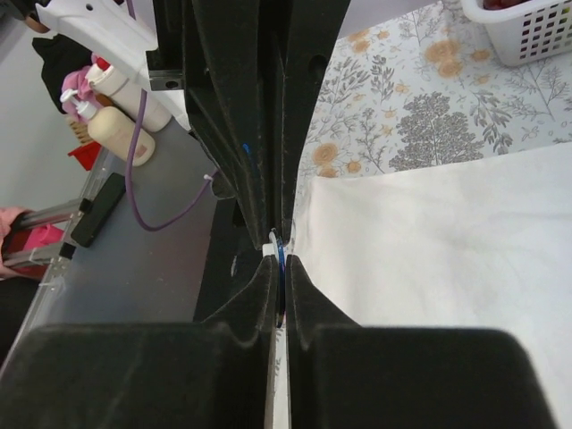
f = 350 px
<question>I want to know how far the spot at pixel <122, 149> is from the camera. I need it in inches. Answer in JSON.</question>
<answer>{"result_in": 28.4}</answer>
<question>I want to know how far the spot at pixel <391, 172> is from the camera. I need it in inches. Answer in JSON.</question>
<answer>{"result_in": 17.4}</answer>
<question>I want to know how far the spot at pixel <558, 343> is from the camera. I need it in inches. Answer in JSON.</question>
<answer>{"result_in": 11.2}</answer>
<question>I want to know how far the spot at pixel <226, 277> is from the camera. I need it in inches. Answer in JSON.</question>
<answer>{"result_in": 19.4}</answer>
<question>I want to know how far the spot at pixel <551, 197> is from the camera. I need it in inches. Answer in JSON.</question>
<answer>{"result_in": 13.2}</answer>
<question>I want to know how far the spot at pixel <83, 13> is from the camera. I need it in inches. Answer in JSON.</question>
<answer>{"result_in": 14.2}</answer>
